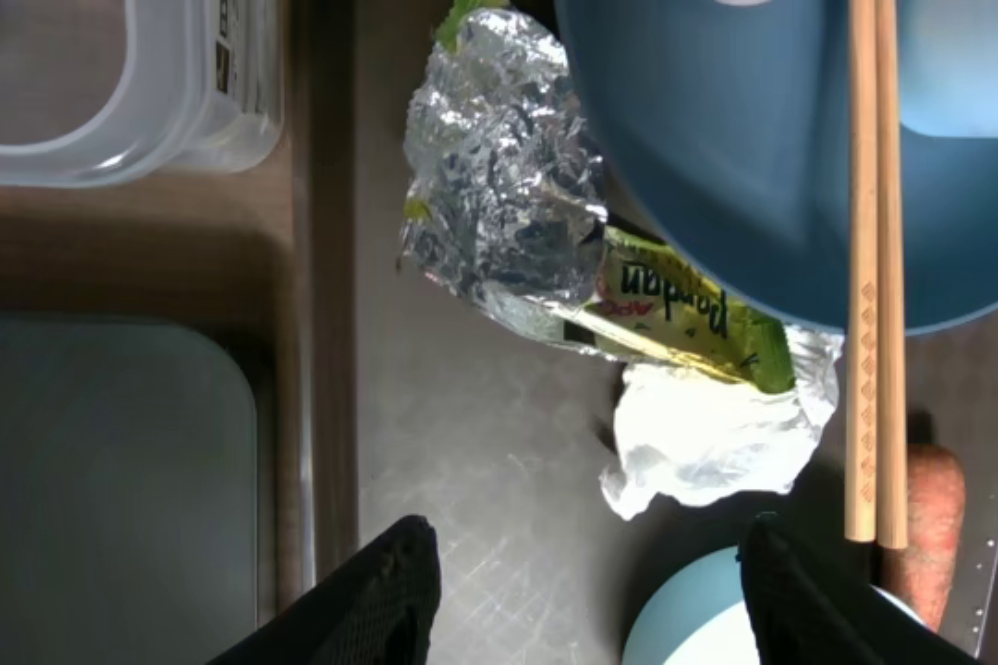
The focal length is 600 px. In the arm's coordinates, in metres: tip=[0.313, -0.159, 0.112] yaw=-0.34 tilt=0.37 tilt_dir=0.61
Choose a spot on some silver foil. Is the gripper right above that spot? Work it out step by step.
Silver foil: at (503, 211)
Spot straight below the gripper: (509, 378)
Offset right in the picture ≈ -0.002 m
Offset up in the picture ≈ 0.056 m
Picture right, in the arm's axes = (cos(yaw), sin(yaw)) = (cos(-0.34), sin(-0.34)) = (0.943, -0.333)
Picture up, in the arm's axes = (-sin(yaw), cos(yaw)) = (0.333, 0.943)
Move = offset right × picture right + offset up × picture up = -0.002 × (0.943, -0.333) + 0.056 × (0.333, 0.943) = (0.017, 0.053) m
Target = tip + move = (0.313, -0.159) + (0.017, 0.053) = (0.330, -0.106) m
Length of the move = √(0.017² + 0.053²) = 0.056 m
Lined up (within 0.02 m)? 0.056 ≥ 0.02, so no
